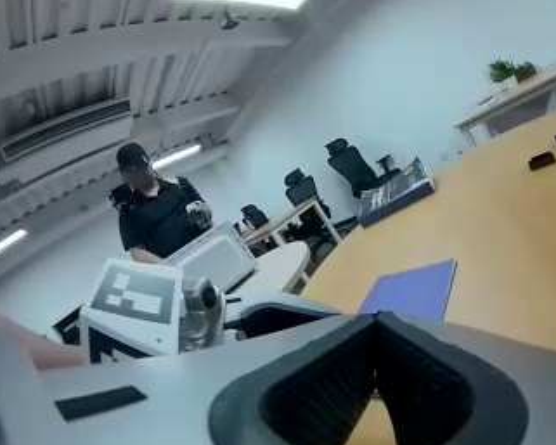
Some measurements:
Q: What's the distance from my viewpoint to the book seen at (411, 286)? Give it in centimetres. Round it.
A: 35 cm
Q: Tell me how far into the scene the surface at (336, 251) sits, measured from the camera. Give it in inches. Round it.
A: 30 in
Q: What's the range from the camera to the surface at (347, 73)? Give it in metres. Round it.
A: 2.81 m
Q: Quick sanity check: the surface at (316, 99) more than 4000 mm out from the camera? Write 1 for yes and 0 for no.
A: 0
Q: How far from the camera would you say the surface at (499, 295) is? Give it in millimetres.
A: 215 mm
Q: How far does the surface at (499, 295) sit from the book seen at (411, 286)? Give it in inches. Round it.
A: 6 in
